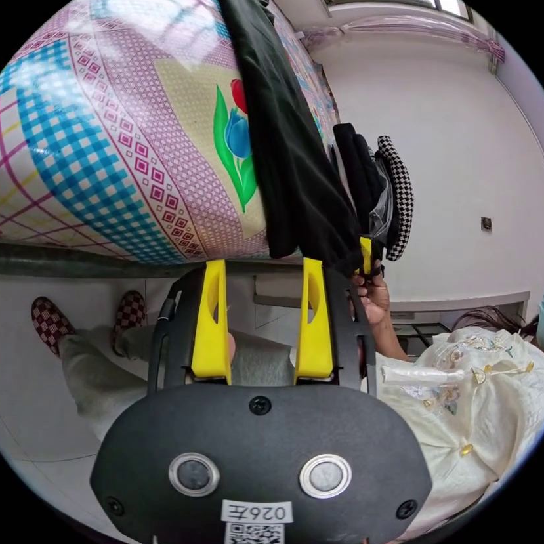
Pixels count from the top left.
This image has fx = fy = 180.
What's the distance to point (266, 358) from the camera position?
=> Around 13.2 inches
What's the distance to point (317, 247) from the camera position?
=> Around 8.1 inches
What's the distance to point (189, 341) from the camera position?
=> Around 2.8 inches
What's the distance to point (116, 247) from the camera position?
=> Around 4.6 inches
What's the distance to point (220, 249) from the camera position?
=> Around 7.0 inches
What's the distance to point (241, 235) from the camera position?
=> Around 7.1 inches
